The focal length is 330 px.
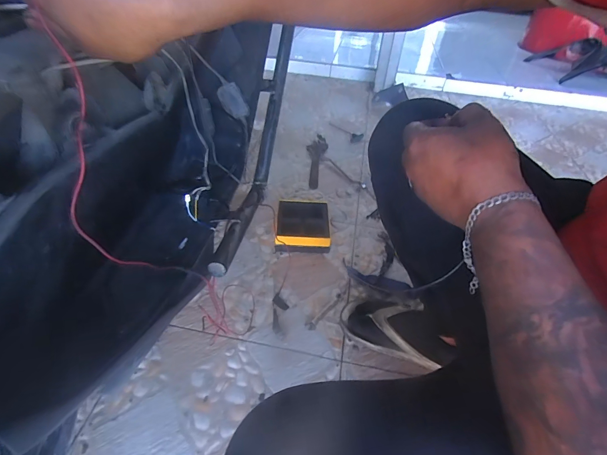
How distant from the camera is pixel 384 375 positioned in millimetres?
626

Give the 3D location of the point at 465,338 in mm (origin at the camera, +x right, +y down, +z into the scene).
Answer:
(284, 194, 582)

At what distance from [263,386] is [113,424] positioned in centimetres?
24.6

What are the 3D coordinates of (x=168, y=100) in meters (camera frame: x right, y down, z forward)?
(-0.228, -0.214, 0.561)

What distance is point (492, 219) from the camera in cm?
22.4

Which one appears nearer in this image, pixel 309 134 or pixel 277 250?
pixel 277 250

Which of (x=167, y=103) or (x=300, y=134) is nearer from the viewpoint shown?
(x=167, y=103)

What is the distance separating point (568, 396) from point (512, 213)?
4.23 inches

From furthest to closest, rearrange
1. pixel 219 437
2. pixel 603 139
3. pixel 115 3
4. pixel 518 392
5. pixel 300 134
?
pixel 603 139
pixel 300 134
pixel 219 437
pixel 115 3
pixel 518 392

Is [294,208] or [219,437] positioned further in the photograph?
[294,208]

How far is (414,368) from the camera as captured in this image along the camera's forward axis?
24.73 inches

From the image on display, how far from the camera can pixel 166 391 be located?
57.7cm

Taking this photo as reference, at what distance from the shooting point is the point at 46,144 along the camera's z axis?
309 mm

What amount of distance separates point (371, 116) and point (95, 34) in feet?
4.372

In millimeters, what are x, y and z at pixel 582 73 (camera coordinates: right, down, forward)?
(1355, -751, 1615)

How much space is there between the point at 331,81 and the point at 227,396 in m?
1.645

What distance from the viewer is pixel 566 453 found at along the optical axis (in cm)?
14.7

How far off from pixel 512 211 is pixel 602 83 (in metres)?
2.094

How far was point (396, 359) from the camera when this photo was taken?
0.639 meters

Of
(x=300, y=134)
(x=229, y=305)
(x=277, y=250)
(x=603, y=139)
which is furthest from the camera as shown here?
(x=603, y=139)

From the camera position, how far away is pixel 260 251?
2.670 feet

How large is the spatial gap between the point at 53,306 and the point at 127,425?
38.3 centimetres

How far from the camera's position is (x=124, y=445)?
0.518 metres
